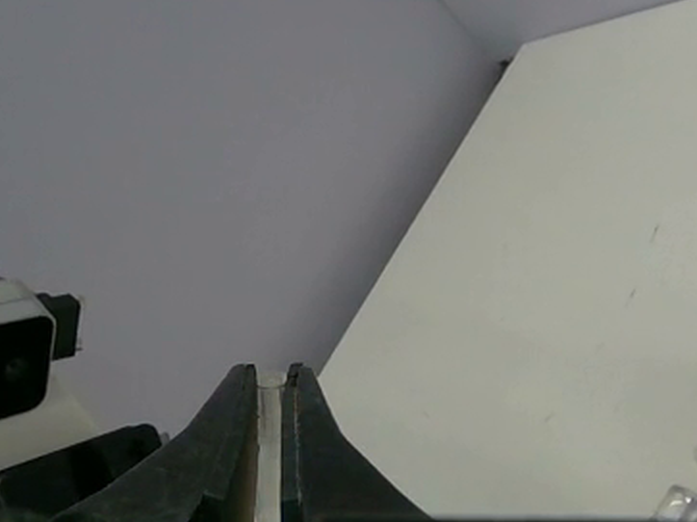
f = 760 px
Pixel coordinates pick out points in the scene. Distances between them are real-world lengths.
The spot at pixel (511, 6) and the spot at pixel (430, 442) are 0.489 metres apart.
The spot at pixel (162, 239) and the spot at pixel (486, 330) are 0.315 metres apart.
The spot at pixel (549, 415) and the spot at pixel (607, 91) are 0.332 metres apart.
In terms of distance to the camera, between the spot at pixel (607, 91) and the spot at pixel (430, 442) the larger belongs to the spot at pixel (607, 91).
From the viewpoint of this photo, the spot at pixel (162, 239) is 0.718 metres away.
Between the spot at pixel (511, 6) and the spot at pixel (287, 445), the one that comes first in depth is the spot at pixel (287, 445).
Between the spot at pixel (549, 415) and the spot at pixel (486, 330), the greater distance from the camera belongs to the spot at pixel (486, 330).
